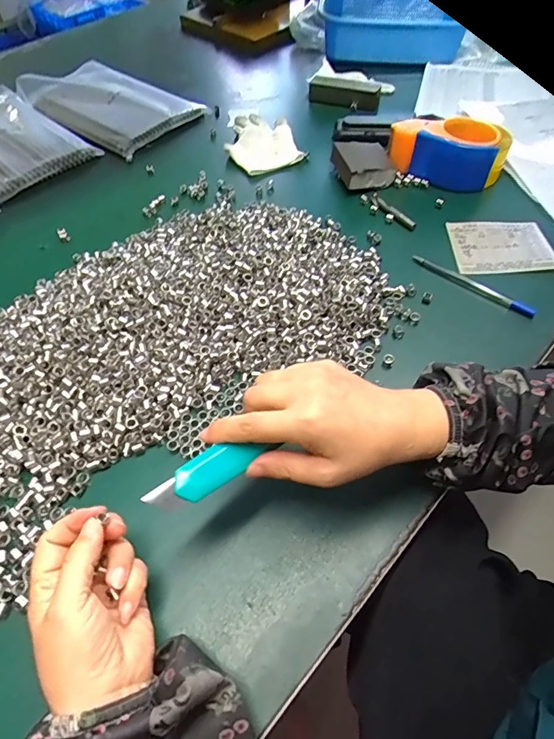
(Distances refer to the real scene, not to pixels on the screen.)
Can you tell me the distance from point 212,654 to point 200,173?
587mm

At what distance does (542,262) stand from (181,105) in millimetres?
628

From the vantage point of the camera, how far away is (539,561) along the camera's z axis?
16.94 inches

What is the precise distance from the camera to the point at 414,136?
1.805ft

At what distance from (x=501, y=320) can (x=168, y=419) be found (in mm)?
361

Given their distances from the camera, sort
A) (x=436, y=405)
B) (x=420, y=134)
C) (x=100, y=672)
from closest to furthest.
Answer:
(x=100, y=672), (x=436, y=405), (x=420, y=134)

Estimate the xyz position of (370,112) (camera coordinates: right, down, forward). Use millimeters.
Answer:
(163, -448, 729)

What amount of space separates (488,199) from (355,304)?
310 millimetres

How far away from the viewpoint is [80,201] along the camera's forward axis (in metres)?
0.60

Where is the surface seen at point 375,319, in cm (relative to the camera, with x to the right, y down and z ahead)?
(10.2, -5.2, 43.3)

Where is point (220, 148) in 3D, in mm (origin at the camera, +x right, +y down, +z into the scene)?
(-89, -345, 655)

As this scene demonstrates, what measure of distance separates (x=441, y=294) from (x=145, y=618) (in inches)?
16.81

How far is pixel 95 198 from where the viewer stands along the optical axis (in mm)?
601

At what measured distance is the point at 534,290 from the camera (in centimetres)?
44.9

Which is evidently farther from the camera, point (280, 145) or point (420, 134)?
point (280, 145)

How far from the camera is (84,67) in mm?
837

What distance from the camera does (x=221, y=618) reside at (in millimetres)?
293

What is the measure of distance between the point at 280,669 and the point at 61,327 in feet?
1.16

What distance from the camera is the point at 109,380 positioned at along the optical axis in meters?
0.38

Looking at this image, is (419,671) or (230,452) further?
(419,671)

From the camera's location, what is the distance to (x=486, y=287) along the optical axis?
0.46 m

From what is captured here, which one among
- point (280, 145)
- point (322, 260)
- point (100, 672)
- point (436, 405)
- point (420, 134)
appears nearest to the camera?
point (100, 672)

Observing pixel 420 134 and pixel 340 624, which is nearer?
pixel 340 624
